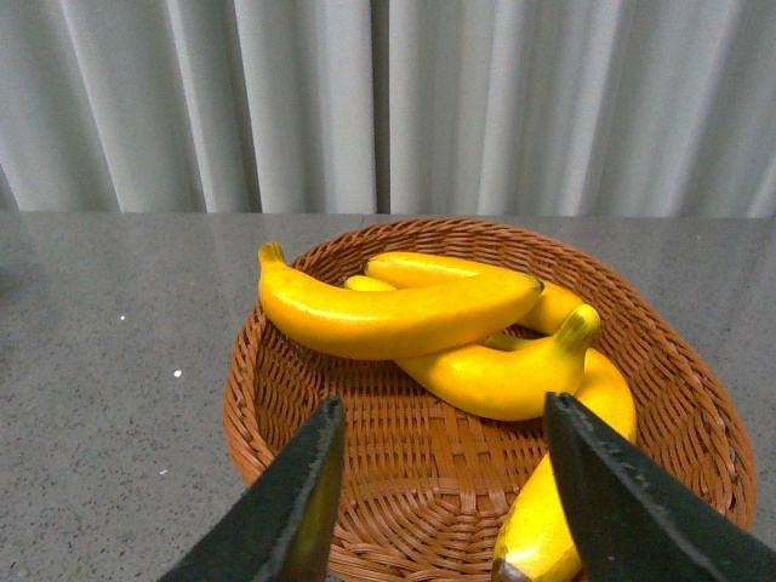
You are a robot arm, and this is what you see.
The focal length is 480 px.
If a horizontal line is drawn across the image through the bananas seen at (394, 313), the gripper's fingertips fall below it.
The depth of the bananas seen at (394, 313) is 286 millimeters.
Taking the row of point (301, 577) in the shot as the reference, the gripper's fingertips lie above it.
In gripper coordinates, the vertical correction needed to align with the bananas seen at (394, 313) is 82 millimeters down.
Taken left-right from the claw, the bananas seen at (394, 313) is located 5 millimeters to the left.
